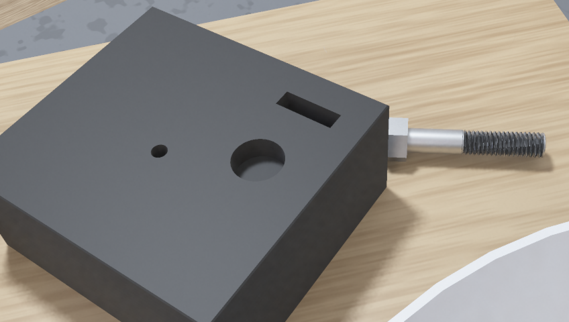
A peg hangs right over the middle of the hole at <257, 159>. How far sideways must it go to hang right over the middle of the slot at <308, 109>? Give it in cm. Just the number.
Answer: 2.7
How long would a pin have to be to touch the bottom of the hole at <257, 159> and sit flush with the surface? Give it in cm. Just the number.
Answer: 0.9
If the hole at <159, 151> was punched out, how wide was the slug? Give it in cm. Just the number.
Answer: 0.6
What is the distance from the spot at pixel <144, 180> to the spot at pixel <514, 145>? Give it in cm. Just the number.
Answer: 13.9
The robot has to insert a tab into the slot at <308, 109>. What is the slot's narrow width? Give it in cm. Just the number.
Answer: 0.7
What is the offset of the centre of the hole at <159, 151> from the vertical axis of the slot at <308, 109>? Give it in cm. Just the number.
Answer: 5.2
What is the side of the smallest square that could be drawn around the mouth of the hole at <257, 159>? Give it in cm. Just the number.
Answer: 1.8
